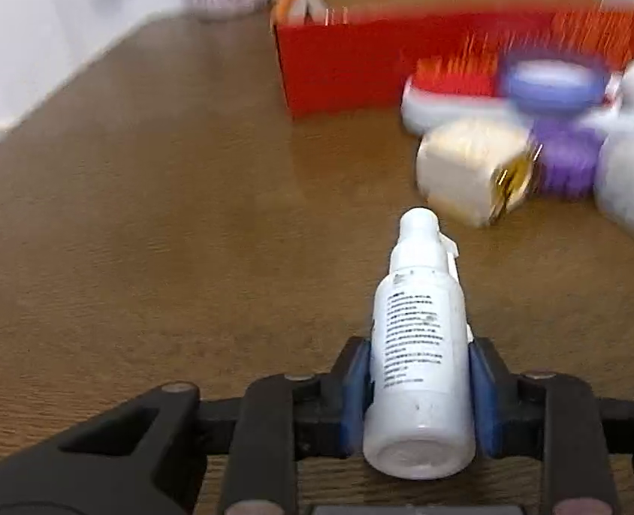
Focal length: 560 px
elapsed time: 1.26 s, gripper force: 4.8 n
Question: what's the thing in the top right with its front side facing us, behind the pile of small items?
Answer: it's a red box, looks like cardboard and open at the top.

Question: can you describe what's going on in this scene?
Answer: a black gripper with blue pads is holding a small white bottle over a brown wood-look table. behind it on the right there's a blurry cluster of items, including something purple and a cream-colored blocky object, in front of a red box. part of a white surface shows in the top left corner.

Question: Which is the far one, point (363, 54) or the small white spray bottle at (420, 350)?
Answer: point (363, 54)

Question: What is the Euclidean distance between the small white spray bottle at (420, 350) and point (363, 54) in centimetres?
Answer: 26.3 centimetres

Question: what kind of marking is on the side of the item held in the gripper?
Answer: rows of small dark printed text

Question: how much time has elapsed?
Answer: 1.26 s

